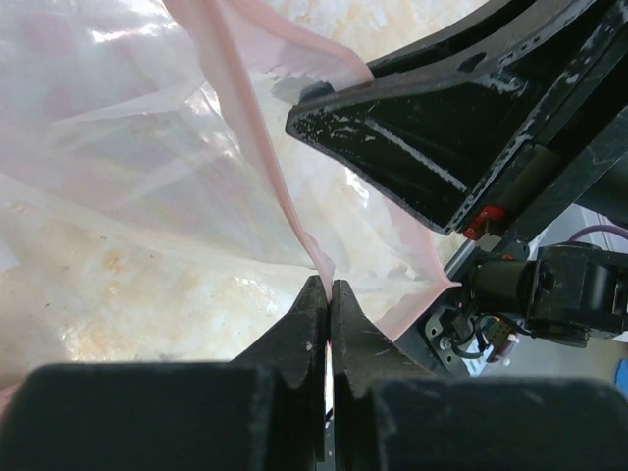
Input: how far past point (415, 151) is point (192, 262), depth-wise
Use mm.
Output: around 136 mm
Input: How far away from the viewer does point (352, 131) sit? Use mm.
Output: around 166 mm
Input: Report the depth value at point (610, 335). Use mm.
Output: around 333 mm
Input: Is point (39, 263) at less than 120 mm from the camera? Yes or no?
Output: no
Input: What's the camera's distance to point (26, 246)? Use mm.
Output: around 241 mm
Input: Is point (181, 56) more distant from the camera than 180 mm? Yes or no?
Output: yes
